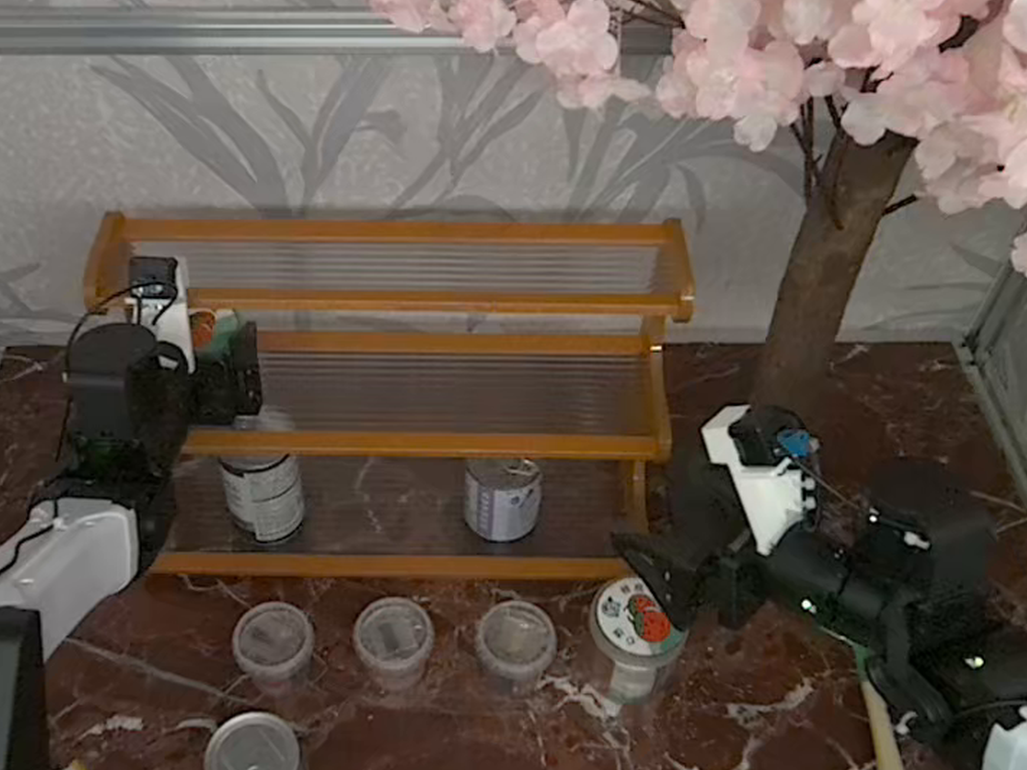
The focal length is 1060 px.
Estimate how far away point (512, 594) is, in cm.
102.5
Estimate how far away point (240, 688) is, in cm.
95.2
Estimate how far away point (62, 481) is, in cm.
73.5
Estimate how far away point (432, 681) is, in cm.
96.4
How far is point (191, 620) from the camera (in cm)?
99.6
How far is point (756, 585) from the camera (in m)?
0.698
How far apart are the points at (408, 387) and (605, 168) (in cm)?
32.0
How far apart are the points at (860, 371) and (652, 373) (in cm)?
37.8
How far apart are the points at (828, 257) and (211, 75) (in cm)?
59.1
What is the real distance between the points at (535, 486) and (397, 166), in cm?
36.4
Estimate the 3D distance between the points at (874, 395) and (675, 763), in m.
0.511
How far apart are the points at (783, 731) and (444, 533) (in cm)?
36.2
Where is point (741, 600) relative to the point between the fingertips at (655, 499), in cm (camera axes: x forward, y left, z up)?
-8.0, -4.0, -6.1
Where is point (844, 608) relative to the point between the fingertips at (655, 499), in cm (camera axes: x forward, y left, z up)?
-12.0, -9.2, -6.0
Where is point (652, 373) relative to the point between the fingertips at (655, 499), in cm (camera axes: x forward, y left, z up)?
19.1, -3.7, 10.2
